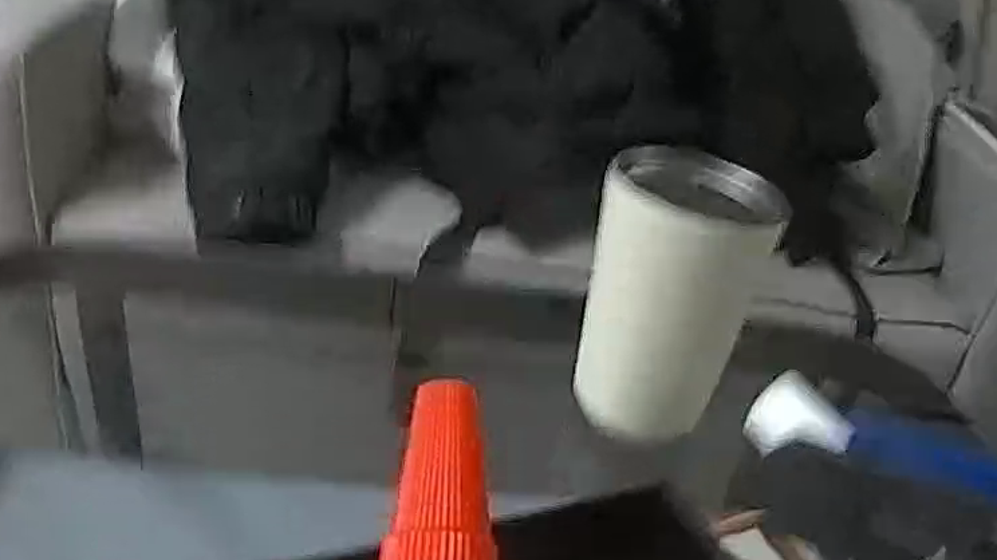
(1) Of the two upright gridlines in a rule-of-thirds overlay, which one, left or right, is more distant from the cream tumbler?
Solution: left
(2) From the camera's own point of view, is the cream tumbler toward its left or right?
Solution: right
